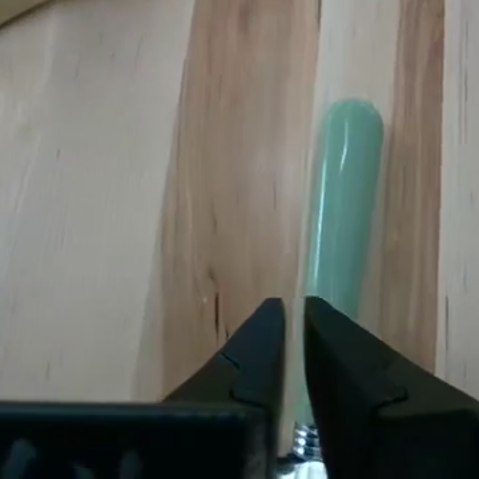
Is the pale green utensil right of the gripper or left of it?
Answer:
The lateral correction needed for the pale green utensil is to the right.
Given the gripper's current pointing direction, how far ahead of the fingertips is the pale green utensil?
Answer:
In the gripper's forward direction, the gap from the tips to the pale green utensil measures 31 millimetres.
Tell me the up/down offset of the pale green utensil relative to the end effector's line of sight in the wrist image.
Answer:
Aligning the fingers with the pale green utensil, as seen in the wrist camera, takes a vertical move of 23 millimetres up.
